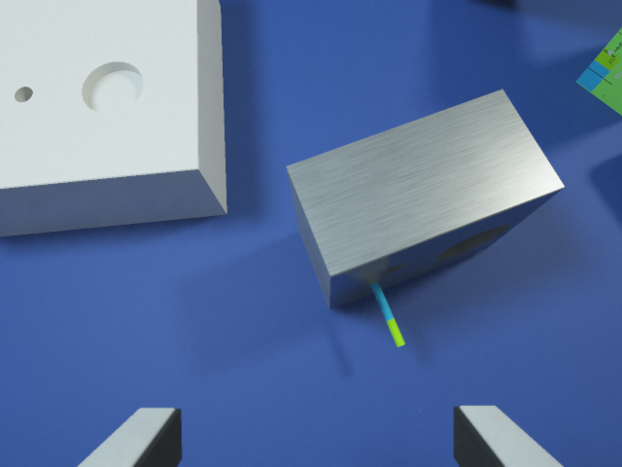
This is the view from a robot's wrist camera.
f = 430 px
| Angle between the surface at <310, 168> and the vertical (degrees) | 90 |
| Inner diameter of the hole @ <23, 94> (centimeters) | 1.0 |
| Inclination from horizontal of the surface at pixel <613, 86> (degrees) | 90 |
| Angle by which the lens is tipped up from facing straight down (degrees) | 18 |
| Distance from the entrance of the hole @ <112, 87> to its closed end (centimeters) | 0.7 |
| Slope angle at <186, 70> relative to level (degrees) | 0 |
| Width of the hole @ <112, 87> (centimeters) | 3.2 |
